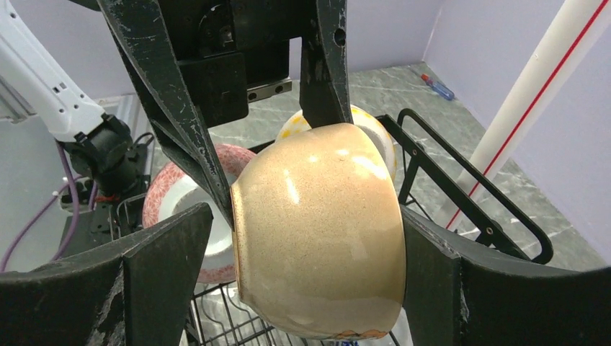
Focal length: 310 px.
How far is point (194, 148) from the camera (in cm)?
14.8
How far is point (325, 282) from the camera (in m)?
0.118
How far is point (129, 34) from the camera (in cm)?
12.8
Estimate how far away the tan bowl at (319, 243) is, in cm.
13.0
